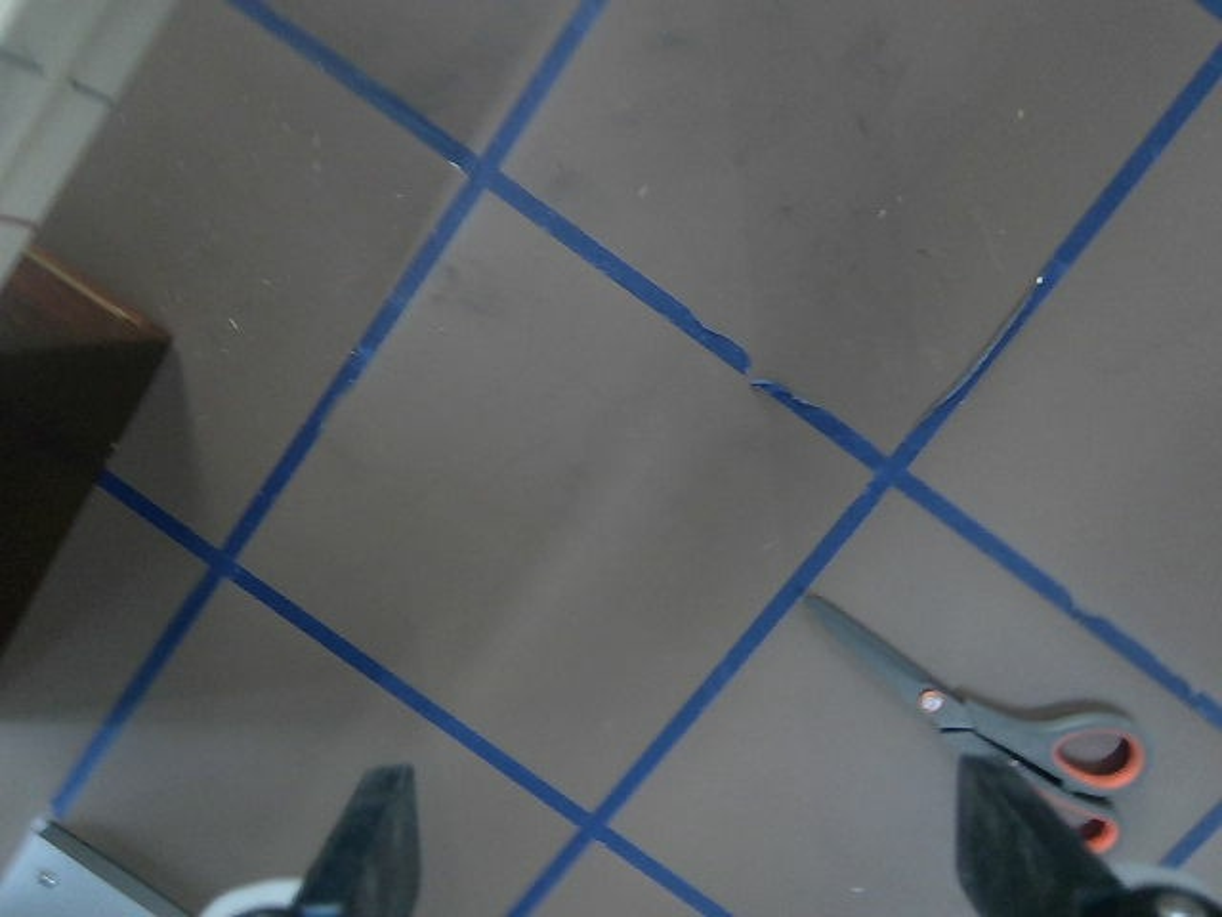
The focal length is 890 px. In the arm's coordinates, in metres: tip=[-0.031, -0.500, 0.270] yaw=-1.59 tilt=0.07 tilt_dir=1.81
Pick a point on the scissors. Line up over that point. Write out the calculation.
Scissors: pixel (1079, 755)
Spot straight below the gripper: (680, 511)
Gap right in the image ~ 0.195 m
Gap up in the image ~ -0.123 m
Image right, in the arm's axes = (cos(yaw), sin(yaw)) = (cos(-1.59), sin(-1.59)) = (-0.019, -1.000)
Image up, in the arm's axes = (-sin(yaw), cos(yaw)) = (1.000, -0.019)
Move = gap right * image right + gap up * image up = 0.195 * (-0.019, -1.000) + (-0.123) * (1.000, -0.019) = (-0.127, -0.193) m
Goal = tip + move = (-0.031, -0.500) + (-0.127, -0.193) = (-0.158, -0.693) m
Distance to move = sqrt((-0.127)**2 + (-0.193)**2) = 0.231 m
Already lined up (within 0.02 m)? 0.231 >= 0.02, so no
